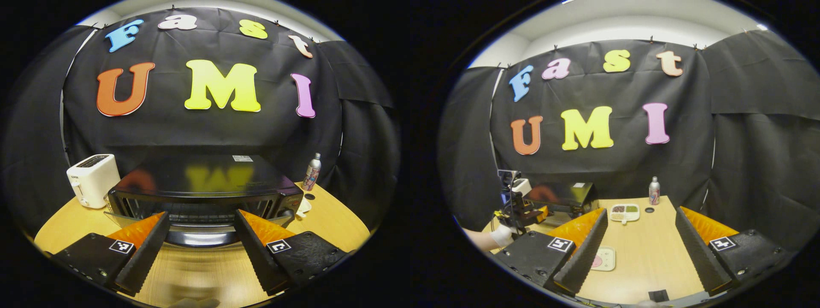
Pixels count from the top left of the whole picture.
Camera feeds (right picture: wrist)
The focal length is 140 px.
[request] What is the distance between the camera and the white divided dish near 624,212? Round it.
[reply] 26 inches
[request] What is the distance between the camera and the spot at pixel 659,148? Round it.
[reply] 34 inches
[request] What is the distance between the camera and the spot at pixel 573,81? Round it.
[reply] 32 inches
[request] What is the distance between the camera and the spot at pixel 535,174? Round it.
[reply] 37 inches
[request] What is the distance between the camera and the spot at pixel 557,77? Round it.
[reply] 31 inches
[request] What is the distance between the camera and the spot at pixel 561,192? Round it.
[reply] 24 inches
